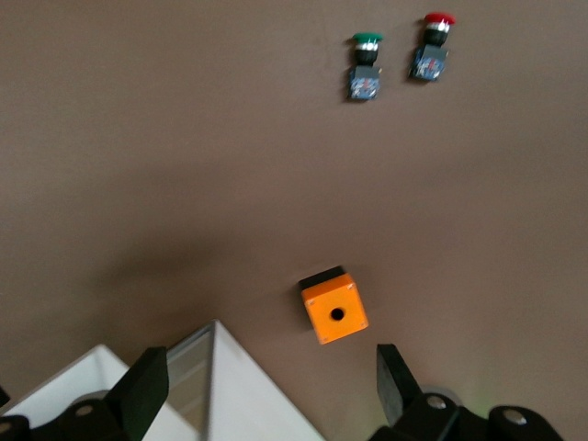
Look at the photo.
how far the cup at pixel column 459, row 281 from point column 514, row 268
Can't see any cup.

